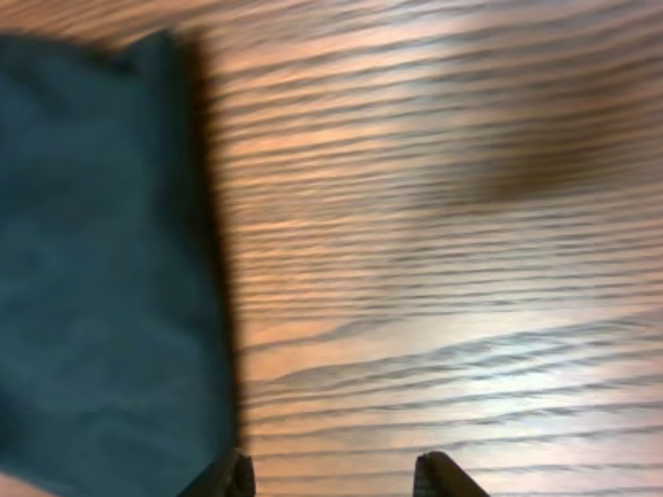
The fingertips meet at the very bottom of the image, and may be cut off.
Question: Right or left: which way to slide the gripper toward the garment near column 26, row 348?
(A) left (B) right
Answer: (A)

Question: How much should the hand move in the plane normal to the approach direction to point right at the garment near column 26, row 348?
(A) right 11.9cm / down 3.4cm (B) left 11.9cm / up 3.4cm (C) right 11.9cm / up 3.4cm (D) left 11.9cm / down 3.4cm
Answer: (D)

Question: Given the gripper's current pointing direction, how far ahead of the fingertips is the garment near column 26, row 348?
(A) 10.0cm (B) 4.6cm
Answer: (A)

